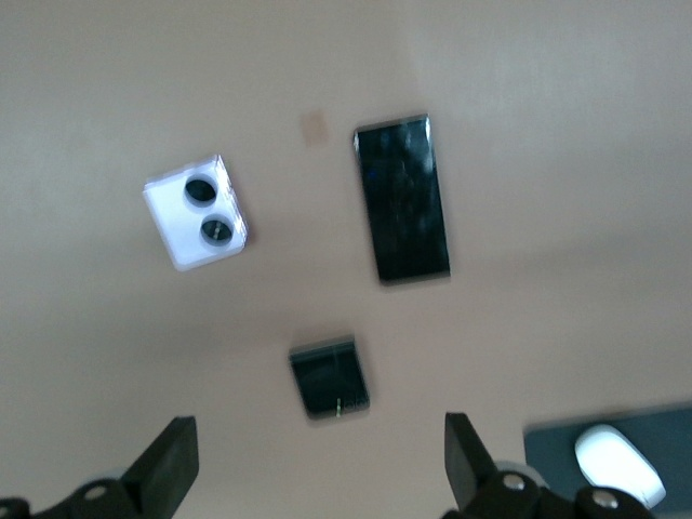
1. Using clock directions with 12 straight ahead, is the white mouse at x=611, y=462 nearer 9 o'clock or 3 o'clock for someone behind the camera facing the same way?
3 o'clock
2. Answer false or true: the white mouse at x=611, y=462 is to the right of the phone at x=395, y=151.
True
